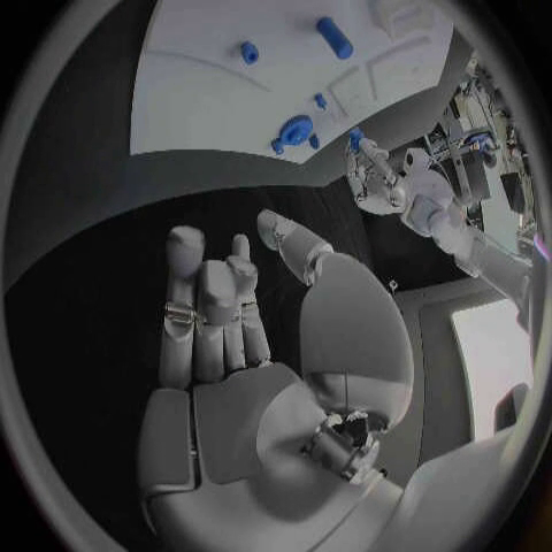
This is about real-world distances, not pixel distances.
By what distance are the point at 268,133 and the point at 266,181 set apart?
8.55 inches

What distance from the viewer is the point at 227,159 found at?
0.822ft

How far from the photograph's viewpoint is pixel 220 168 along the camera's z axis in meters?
0.270

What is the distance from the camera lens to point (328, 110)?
20.2 cm

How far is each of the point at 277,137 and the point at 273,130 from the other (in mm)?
26

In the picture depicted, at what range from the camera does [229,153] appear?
0.781ft

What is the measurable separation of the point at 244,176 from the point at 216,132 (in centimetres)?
18.0

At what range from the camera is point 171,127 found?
12.6cm

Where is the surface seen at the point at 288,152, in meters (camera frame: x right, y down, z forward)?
(0.037, -0.223, 0.309)

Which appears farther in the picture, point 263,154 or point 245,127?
point 263,154

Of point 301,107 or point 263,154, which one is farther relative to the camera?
point 263,154

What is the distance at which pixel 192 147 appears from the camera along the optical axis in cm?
17.8

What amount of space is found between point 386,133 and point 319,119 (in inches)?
13.37

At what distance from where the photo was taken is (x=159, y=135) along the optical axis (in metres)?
0.125

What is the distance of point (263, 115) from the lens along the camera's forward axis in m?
0.178

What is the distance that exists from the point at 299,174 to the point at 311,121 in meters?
0.297

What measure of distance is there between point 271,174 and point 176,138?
305 millimetres

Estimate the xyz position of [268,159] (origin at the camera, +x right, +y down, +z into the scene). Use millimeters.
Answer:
(-7, -214, 321)

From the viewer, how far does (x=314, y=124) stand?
0.236m

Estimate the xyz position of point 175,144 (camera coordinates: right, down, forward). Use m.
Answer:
(-0.126, -0.138, 0.154)
